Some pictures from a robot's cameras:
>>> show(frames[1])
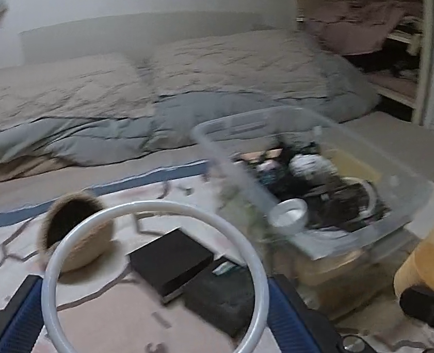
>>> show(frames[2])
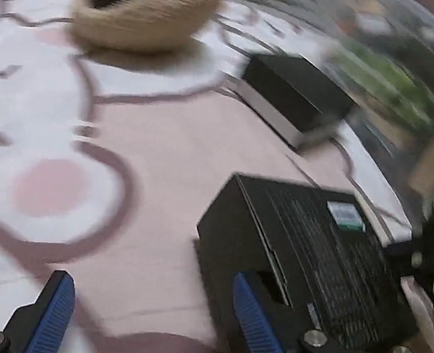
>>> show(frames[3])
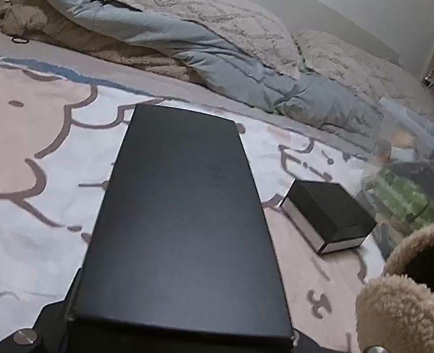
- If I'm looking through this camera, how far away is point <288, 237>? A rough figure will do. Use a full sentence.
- The camera sees point <288, 237> at a depth of 38 cm.
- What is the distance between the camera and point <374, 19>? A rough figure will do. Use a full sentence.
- From where the picture was taken, point <374, 19> is about 128 cm away.
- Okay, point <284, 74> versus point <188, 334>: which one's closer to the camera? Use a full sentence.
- Between point <284, 74> and point <188, 334>, the one that comes first in depth is point <188, 334>.
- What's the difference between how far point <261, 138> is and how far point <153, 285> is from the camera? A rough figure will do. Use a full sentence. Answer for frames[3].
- The front-to-back separation from point <153, 285> back to point <261, 138> is 51 cm.
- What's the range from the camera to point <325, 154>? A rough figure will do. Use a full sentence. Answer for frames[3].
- Relative to the camera, point <325, 154> sits at a depth of 65 cm.
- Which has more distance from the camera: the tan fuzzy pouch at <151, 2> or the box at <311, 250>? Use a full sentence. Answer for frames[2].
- Between the tan fuzzy pouch at <151, 2> and the box at <311, 250>, the one that lies farther from the camera is the tan fuzzy pouch.
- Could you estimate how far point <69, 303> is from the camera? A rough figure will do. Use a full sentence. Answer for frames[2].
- Point <69, 303> sits 10 cm from the camera.
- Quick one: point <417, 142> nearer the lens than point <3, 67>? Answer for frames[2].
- no
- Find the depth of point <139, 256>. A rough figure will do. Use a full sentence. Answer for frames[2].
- Point <139, 256> is at a depth of 16 cm.
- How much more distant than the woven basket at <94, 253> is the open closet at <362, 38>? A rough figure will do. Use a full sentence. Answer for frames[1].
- The depth of the open closet at <362, 38> minus the depth of the woven basket at <94, 253> comes out to 75 cm.
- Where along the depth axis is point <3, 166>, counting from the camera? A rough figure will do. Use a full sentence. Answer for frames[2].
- The z-distance from the camera to point <3, 166> is 16 cm.
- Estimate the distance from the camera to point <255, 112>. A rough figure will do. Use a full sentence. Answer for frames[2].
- The range from the camera to point <255, 112> is 31 cm.
